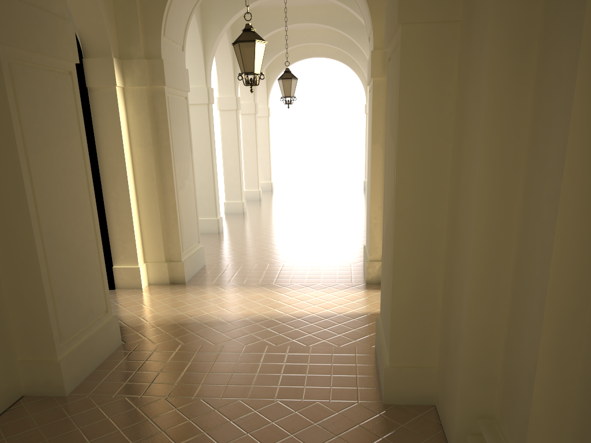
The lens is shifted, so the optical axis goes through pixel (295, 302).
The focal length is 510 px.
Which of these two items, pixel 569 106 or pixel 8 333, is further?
pixel 8 333

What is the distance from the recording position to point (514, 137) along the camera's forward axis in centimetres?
351

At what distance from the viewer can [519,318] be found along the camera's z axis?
11.6 feet

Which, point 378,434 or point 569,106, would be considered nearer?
point 569,106

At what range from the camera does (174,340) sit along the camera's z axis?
712cm

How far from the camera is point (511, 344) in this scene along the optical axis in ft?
12.2

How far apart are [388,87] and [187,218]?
575 centimetres

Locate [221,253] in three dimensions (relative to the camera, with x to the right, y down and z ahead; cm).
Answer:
(-179, -118, 1232)

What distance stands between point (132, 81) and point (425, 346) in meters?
6.94

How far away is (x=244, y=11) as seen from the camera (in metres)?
13.3

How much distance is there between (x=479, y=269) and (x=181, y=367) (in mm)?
3894

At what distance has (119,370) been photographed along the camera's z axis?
6247 mm

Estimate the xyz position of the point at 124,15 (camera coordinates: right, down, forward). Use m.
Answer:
(-2.86, -4.79, 8.43)

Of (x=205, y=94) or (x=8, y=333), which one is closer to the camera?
(x=8, y=333)

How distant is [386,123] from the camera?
570cm

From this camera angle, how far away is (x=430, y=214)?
4.71 meters

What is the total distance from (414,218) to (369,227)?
4.83 m

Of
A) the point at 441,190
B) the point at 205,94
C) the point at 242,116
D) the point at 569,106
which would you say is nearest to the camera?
the point at 569,106

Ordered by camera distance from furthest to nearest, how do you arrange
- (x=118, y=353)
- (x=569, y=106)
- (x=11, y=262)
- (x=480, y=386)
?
(x=118, y=353)
(x=11, y=262)
(x=480, y=386)
(x=569, y=106)

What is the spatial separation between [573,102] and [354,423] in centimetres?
333

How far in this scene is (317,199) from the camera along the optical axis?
21.8 meters

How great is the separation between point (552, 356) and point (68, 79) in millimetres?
5708

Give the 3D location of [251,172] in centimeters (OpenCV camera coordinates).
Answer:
(-188, -560, 2179)
